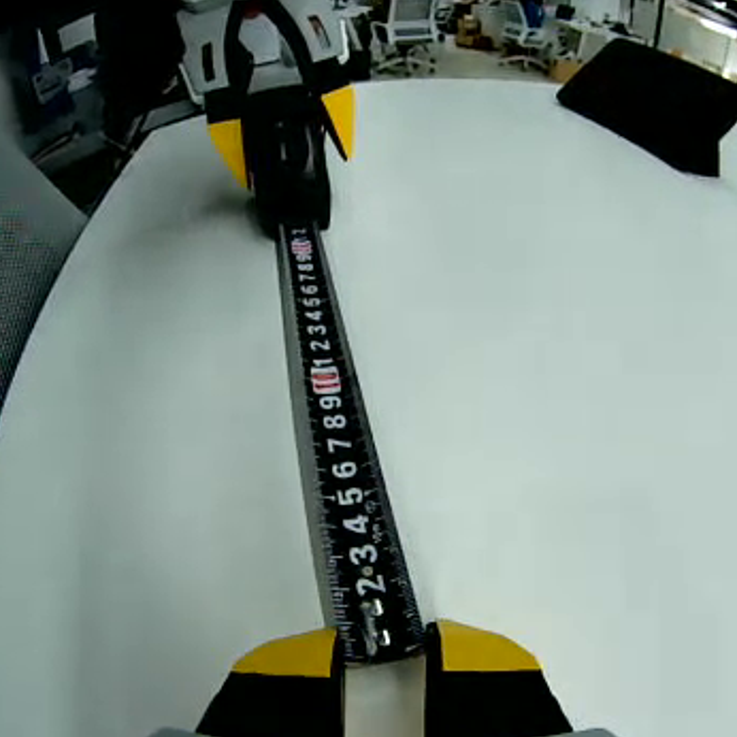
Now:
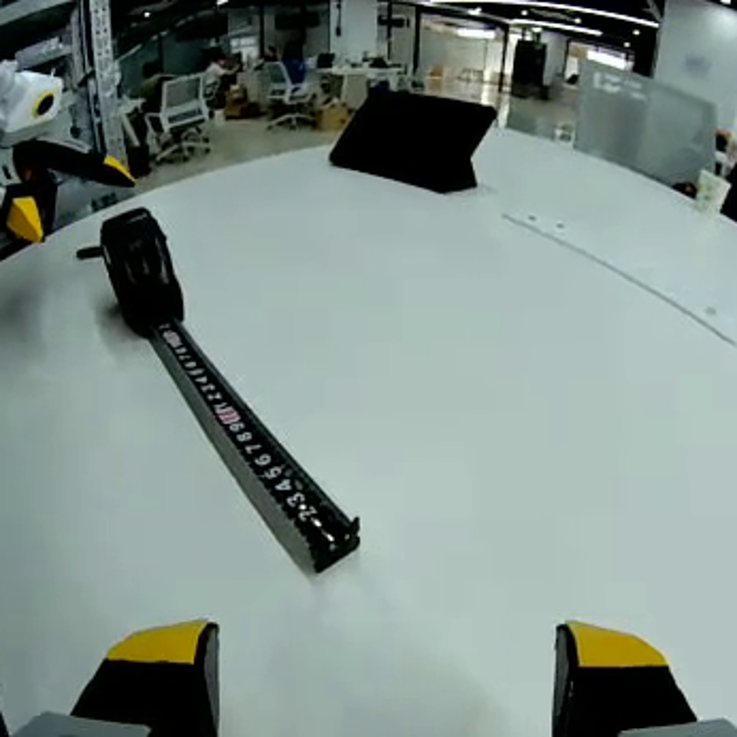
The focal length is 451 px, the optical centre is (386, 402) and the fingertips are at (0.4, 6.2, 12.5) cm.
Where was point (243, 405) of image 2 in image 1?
[351, 371]
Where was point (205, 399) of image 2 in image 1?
[305, 347]
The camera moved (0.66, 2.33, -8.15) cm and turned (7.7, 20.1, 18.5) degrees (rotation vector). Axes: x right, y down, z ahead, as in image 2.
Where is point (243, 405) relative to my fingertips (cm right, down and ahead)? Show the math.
Match in image 1: (351, 371)
Lens distortion: small
With the camera's turn undone = (351, 371) rotated by (-7.7, -20.1, -18.5) degrees = (184, 473)
Disparity in y = 473 − 405 = 68 px
Pixels from centre = 473 − 402 = 71 px
Depth = (focal length × move down − pixels from centre × move ahead) / disparity = (451 × 2.33 − 71 × (-8.15)) / 68 = (1050.83 − (-578.65)) / 68 = 1629.48 / 68 = 24.0 cm
Right of the camera ≈ -7.9 cm
Down from the camera ≈ 0.2 cm
From the fingertips = (right, down, depth) − fingertips = (-7.9, 0.2, 24.0) − (0.4, 6.2, 12.5) = (-8.3, -6.0, 11.5) cm
Is that point where the fingertips would close? no
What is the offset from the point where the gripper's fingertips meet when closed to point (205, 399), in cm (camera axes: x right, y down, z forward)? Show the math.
Match in image 1: (305, 347)
Lens distortion: too large to triangulate
Estimated depth ≈ 24.8 cm
Right of the camera ≈ -10.5 cm
Down from the camera ≈ -0.2 cm
From the fingertips = (right, down, depth) − fingertips = (-10.5, -0.2, 24.8) − (0.4, 6.2, 12.5) = (-10.9, -6.4, 12.3) cm
Is that point where the fingertips would close? no
